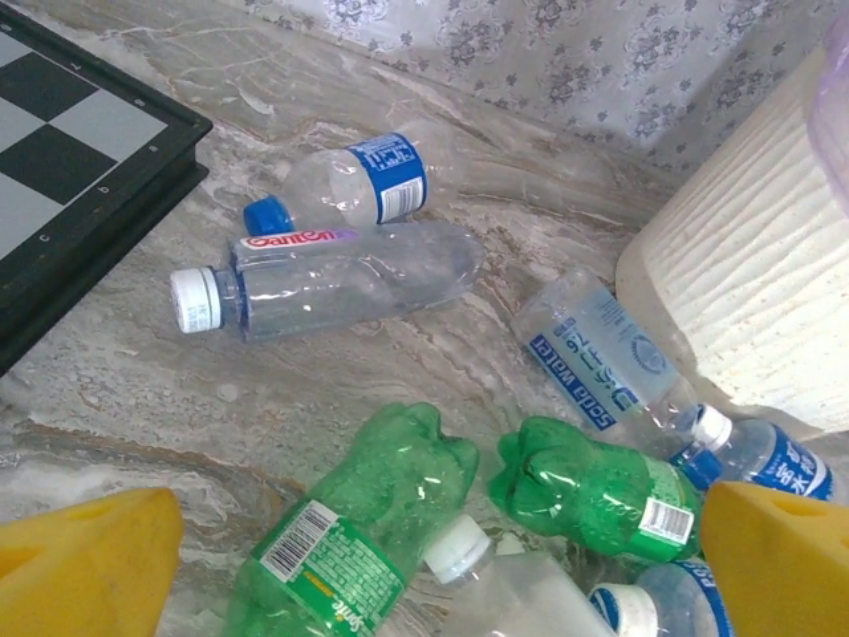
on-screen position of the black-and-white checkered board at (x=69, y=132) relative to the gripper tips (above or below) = above
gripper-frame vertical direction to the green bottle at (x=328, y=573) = down
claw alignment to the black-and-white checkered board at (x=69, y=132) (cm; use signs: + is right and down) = [-19, -4]
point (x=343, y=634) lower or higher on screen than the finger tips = lower
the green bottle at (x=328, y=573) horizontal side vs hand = left
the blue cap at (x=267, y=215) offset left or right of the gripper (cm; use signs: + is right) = -10
